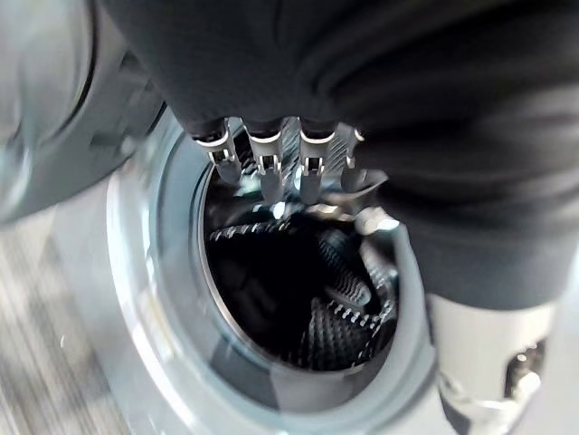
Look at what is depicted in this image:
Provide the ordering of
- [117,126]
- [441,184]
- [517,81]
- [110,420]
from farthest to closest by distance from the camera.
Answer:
1. [110,420]
2. [117,126]
3. [441,184]
4. [517,81]

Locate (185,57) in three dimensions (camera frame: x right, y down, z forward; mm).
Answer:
(-28, -44, 71)

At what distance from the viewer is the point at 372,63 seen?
5.7 centimetres

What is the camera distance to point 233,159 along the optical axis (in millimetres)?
149

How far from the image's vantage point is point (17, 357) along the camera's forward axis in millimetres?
412

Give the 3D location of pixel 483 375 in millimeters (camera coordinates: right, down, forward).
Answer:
(56, 42, 84)

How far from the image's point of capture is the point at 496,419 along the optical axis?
8.6cm

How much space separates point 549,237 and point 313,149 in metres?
0.10

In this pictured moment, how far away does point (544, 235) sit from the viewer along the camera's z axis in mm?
68

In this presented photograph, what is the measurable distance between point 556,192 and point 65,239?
0.62 meters

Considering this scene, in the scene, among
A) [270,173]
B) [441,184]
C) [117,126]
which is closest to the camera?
[441,184]

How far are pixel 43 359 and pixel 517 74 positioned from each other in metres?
0.61

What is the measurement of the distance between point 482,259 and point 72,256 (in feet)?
1.94

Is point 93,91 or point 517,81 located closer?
point 517,81

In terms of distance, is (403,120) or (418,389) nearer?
(403,120)

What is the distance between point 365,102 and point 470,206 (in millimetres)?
35

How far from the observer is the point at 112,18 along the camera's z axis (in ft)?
0.22

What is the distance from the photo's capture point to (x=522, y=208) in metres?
0.07

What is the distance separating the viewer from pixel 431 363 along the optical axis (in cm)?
21.0

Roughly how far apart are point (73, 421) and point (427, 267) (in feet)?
1.88

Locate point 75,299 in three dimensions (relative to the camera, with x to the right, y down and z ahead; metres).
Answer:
(-0.376, 0.111, 0.486)

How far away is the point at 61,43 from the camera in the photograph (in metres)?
0.18

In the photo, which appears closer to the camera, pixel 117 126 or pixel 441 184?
pixel 441 184
